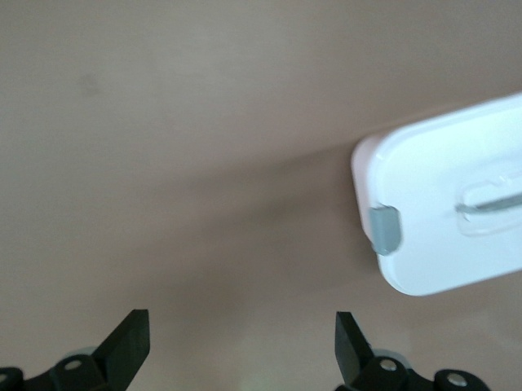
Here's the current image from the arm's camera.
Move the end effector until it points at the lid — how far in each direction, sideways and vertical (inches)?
right 9.1; up 2.9
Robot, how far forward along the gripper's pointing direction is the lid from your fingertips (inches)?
9.0
